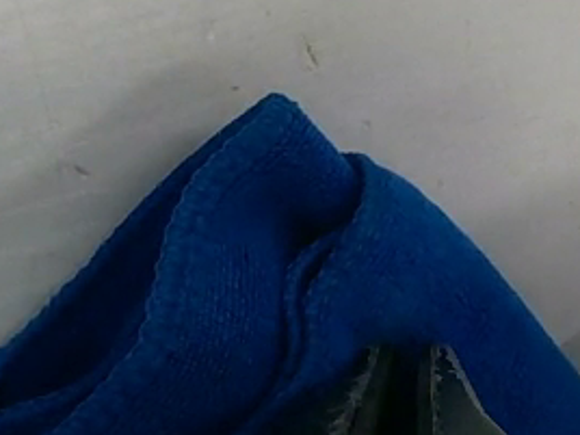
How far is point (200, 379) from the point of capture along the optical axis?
0.132 metres

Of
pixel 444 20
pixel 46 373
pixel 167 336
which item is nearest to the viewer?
pixel 167 336

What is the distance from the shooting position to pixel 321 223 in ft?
0.494

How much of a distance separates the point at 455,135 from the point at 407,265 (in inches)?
2.11

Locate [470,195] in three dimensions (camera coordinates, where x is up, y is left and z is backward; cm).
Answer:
(0.5, -4.2, -19.4)

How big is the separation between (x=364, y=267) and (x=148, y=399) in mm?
40

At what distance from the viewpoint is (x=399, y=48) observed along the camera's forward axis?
18.2cm

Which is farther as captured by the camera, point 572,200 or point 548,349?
point 572,200

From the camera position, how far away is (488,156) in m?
0.195

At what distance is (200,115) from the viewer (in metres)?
0.163

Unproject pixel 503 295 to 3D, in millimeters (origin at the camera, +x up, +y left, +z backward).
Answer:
(-15, -40, -155)

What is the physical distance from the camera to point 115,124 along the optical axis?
6.18 inches

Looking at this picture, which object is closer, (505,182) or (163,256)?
(163,256)

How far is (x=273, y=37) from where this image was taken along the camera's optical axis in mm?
169

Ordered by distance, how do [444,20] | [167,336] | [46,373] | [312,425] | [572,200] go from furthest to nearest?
[572,200]
[444,20]
[46,373]
[167,336]
[312,425]

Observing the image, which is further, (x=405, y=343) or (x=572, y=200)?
(x=572, y=200)

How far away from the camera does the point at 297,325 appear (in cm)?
13.9

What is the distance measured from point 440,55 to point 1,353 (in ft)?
0.348

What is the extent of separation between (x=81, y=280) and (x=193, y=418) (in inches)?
1.36

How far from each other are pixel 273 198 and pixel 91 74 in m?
0.038

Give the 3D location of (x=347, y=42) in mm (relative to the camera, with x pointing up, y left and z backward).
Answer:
(36, -12, -176)

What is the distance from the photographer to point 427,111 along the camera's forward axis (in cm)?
18.6
